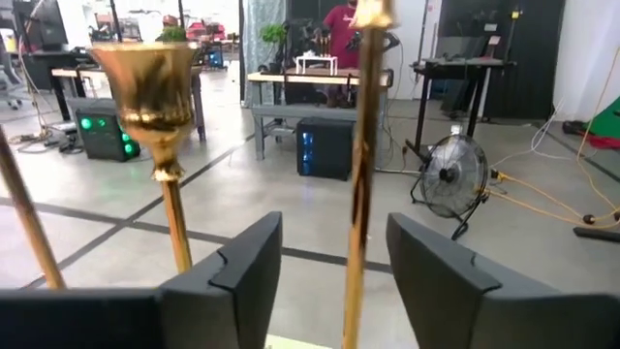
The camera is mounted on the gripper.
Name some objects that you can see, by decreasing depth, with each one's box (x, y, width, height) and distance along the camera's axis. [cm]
green plant: [160, 26, 27, 17], 337.3 cm
black table: [24, 51, 62, 70], 331.3 cm
black computer tower: [75, 107, 65, 55], 308.2 cm
wooden workbench: [247, 68, 146, 92], 300.5 cm
white plastic stand: [295, 56, 43, 20], 281.3 cm
black computer tower: [296, 118, 59, 62], 274.2 cm
green plant: [261, 24, 25, 20], 272.2 cm
black table: [412, 57, 102, 96], 265.2 cm
black floor fan: [408, 134, 80, 106], 205.0 cm
gold candle holder: [0, 127, 66, 162], 14.2 cm
gold candle holder: [90, 43, 107, 230], 9.9 cm

